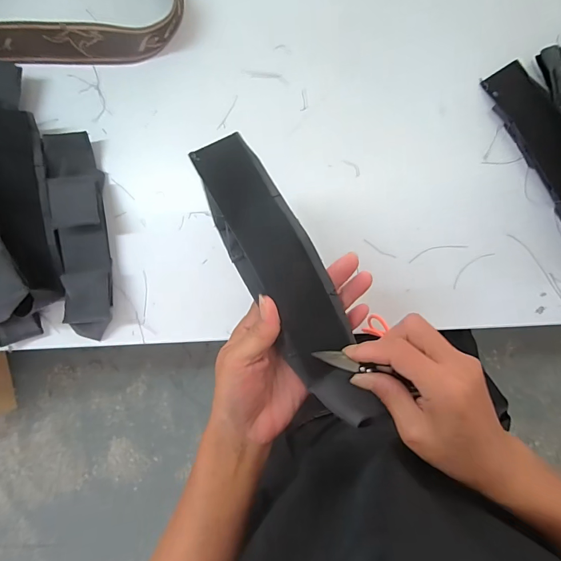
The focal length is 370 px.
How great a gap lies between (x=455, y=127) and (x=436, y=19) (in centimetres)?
11.3

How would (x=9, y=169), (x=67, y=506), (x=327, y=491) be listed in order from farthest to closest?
1. (x=67, y=506)
2. (x=9, y=169)
3. (x=327, y=491)

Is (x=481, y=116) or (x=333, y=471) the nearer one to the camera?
(x=333, y=471)

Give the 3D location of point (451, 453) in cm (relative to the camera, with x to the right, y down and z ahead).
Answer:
(10.4, 10.5, 22.3)

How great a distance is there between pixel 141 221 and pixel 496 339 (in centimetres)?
114.3

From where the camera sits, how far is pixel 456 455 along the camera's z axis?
0.733 ft

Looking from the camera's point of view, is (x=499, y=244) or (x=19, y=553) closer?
(x=499, y=244)

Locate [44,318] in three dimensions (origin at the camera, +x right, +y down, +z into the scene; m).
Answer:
(-0.264, 0.042, 0.409)

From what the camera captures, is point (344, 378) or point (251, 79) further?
point (251, 79)

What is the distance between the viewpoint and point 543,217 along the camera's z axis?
14.88 inches

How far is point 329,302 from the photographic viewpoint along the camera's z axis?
25.9 centimetres

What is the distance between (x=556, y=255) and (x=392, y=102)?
23.1 cm

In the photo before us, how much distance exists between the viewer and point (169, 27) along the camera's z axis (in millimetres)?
369

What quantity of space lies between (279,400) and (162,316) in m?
0.19

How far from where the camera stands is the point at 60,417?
1.29 meters

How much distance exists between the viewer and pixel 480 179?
38.1 centimetres

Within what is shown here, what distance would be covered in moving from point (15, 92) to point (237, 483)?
429 millimetres

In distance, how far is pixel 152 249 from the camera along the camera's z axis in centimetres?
39.7

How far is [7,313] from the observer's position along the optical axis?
34.8 cm

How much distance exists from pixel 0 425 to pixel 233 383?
1.45m

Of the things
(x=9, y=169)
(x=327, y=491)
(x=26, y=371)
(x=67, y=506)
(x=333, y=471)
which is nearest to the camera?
(x=327, y=491)

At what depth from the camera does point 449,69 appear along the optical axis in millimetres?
374

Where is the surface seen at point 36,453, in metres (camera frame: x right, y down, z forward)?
(-0.886, 0.628, 1.331)
